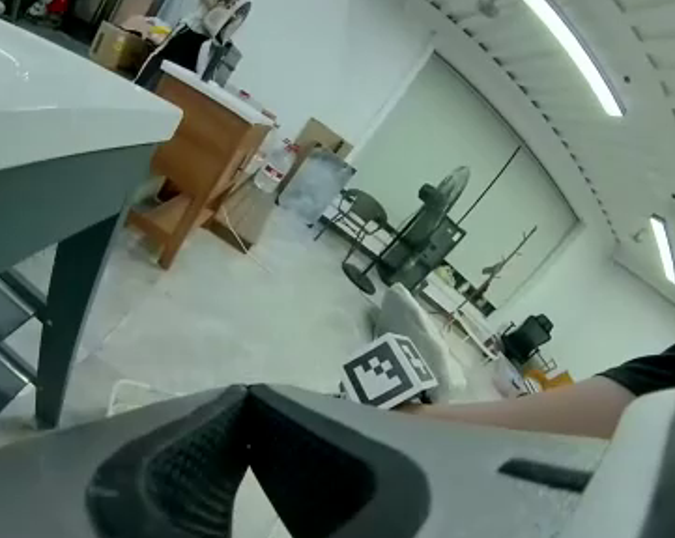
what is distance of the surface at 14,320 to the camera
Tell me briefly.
Maybe 0.22 meters.

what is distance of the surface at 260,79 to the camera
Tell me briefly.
Maybe 2.74 meters.

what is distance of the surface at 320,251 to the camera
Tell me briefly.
Maybe 2.76 meters.

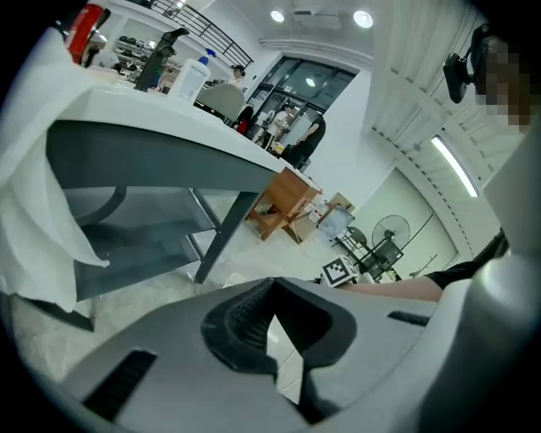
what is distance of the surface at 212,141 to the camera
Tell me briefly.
Maybe 0.16 meters.

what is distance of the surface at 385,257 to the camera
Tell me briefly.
Maybe 2.38 meters.

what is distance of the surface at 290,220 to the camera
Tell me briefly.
Maybe 1.81 meters.

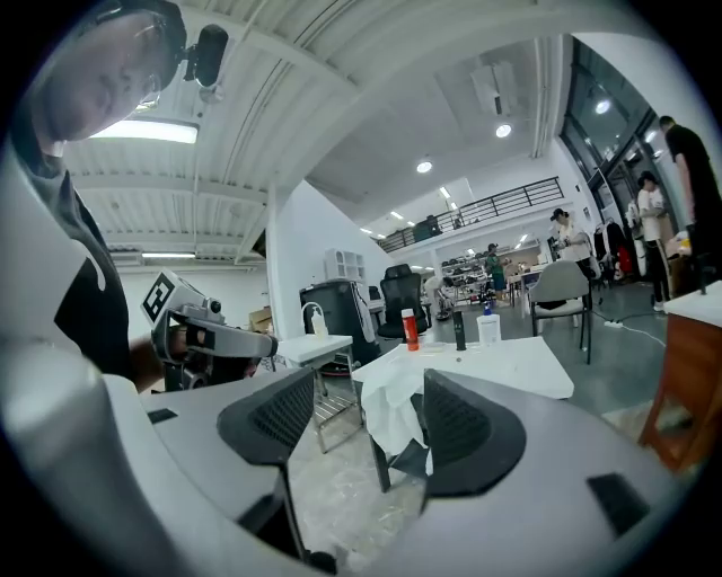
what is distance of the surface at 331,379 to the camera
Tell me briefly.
Maybe 1.65 meters.

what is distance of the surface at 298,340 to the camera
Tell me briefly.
Maybe 1.46 meters.

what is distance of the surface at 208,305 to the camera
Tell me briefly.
Maybe 0.19 meters.

